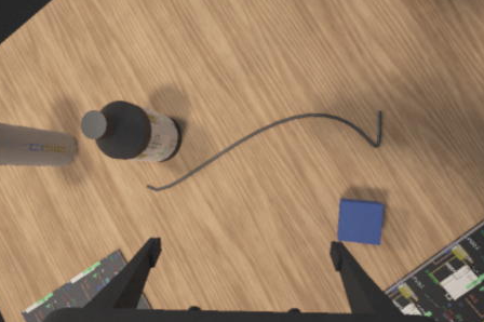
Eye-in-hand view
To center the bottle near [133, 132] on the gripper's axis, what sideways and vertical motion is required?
127 millimeters to the left, 9 millimeters up

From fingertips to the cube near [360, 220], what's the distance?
approximately 231 millimeters

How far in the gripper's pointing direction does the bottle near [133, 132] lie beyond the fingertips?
approximately 206 millimeters

